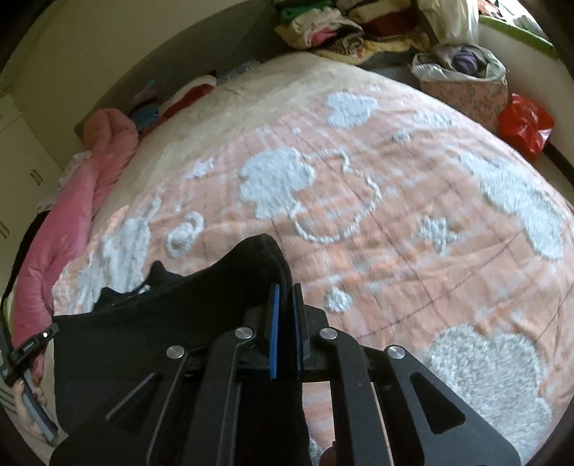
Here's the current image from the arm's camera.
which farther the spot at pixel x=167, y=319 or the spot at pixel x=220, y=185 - the spot at pixel x=220, y=185
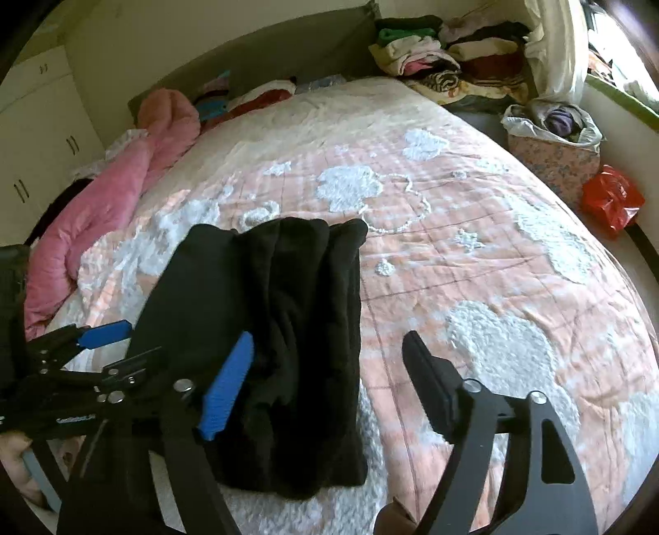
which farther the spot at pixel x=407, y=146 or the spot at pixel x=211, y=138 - the spot at pixel x=211, y=138
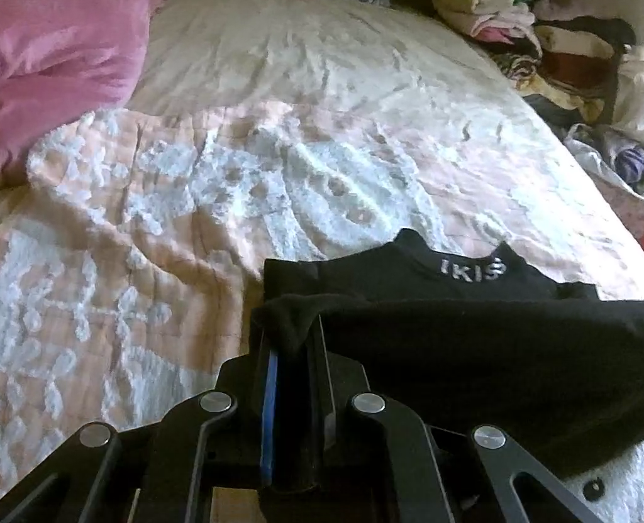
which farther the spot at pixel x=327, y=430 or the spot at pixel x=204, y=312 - the spot at pixel x=204, y=312
